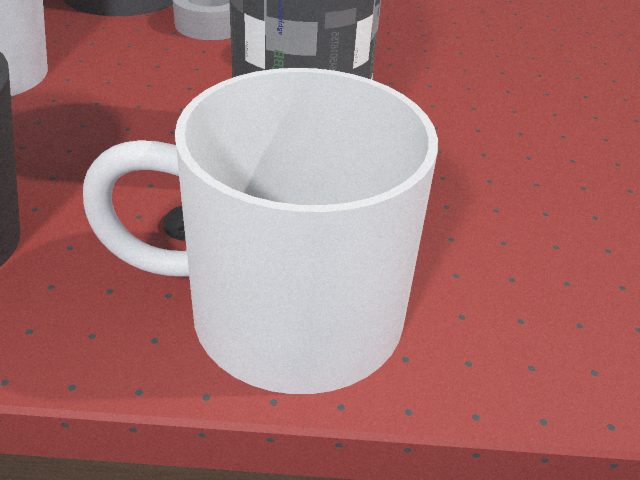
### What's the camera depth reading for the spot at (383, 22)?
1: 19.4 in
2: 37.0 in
1

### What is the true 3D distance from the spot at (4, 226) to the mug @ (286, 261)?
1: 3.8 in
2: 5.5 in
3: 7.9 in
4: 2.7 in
2

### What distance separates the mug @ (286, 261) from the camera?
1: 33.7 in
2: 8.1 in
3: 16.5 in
2

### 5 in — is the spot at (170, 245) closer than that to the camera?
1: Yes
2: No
2

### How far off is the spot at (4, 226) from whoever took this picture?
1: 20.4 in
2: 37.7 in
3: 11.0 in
3

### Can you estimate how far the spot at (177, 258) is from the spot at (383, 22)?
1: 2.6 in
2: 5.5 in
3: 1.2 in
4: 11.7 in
4

